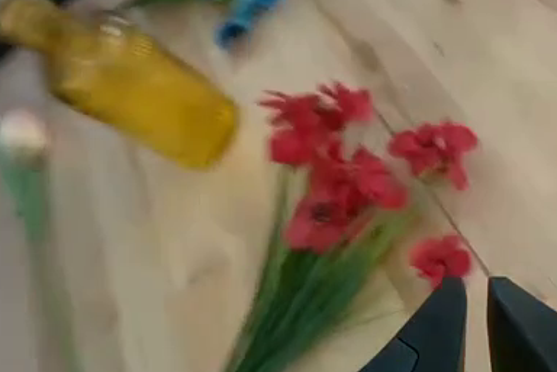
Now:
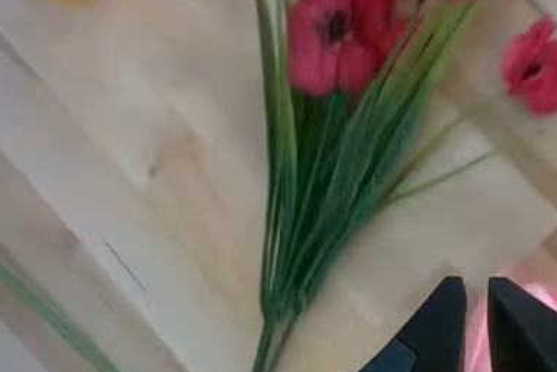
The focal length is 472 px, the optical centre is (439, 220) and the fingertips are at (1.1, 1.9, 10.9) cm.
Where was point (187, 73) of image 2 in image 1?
[237, 224]
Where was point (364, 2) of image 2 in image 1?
[339, 200]
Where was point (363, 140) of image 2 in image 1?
[323, 284]
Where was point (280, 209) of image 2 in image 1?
[257, 318]
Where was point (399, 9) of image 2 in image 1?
[360, 210]
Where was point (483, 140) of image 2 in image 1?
[400, 302]
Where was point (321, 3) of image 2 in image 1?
[317, 199]
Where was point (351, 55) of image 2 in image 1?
[326, 230]
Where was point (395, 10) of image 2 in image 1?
[361, 209]
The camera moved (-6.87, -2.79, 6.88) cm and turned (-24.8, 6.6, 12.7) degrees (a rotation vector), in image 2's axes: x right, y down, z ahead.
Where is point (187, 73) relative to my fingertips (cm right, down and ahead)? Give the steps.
In image 1: (237, 224)
Lens distortion: small
Corrected for the turn = (237, 224) rotated by (24.8, -6.6, -12.7) degrees = (132, 62)
Shift in x = 132 - 187 = -55 px
Pixels from centre = 132 - 439 = -307 px
Depth = (focal length * move right - pixels from centre * move ahead) / shift = (472 * (-6.87) - (-307) * 6.88) / (-55) = (-3242.64 - (-2112.16)) / (-55) = -1130.48 / (-55) = 20.6 cm
Right of the camera ~ -11.2 cm
Down from the camera ~ -6.5 cm
Offset = (right, down, depth) - fingertips = (-11.2, -6.5, 20.6) - (1.1, 1.9, 10.9) = (-12.3, -8.4, 9.7) cm
Between the fingers? no
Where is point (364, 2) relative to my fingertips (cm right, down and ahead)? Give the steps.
In image 1: (339, 200)
Lens distortion: small
Corrected for the turn = (339, 200) rotated by (24.8, -6.6, -12.7) degrees = (238, 9)
Shift in x = 238 - 364 = -126 px
Pixels from centre = 238 - 439 = -201 px
Depth = (focal length * move right - pixels from centre * move ahead) / shift = (472 * (-6.87) - (-201) * 6.88) / (-126) = (-3242.64 - (-1382.88)) / (-126) = -1859.76 / (-126) = 14.8 cm
Right of the camera = (x - centre x) * depth / focal length = (364 - 439) * 14.8 / 472 = -2.4 cm
Down from the camera = (y - centre y) * depth / focal length = (2 - 220) * 14.8 / 472 = -6.8 cm
Offset = (right, down, depth) - fingertips = (-2.4, -6.8, 14.8) - (1.1, 1.9, 10.9) = (-3.5, -8.7, 3.9) cm
Between the fingers? no
